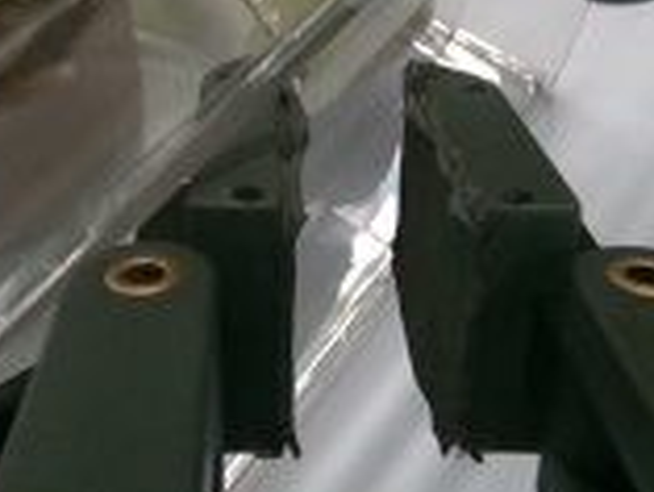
Between pixel (135, 273) and pixel (581, 47), the object deeper in the scene is pixel (581, 47).
The distance from the camera to pixel (218, 22) comes out to 10.0 cm.
Measured from the camera, pixel (472, 394) is 7.9 cm away.
From the viewpoint of this photo, pixel (514, 143) is 8.5 cm away.
Pixel (539, 348) appears at a camera distance of 7.7 cm.
The depth of pixel (197, 323) is 6.5 cm.
